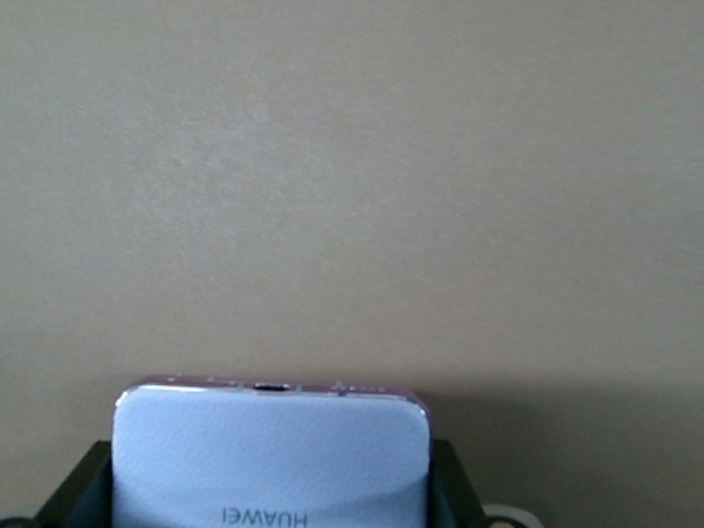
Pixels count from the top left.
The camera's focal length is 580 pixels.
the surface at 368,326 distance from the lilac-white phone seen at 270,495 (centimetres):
5.4
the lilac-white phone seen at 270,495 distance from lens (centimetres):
13.0
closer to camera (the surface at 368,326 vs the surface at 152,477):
surface at 152,477
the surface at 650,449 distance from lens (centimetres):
16.4
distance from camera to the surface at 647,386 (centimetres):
16.4
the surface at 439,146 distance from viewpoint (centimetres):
16.7
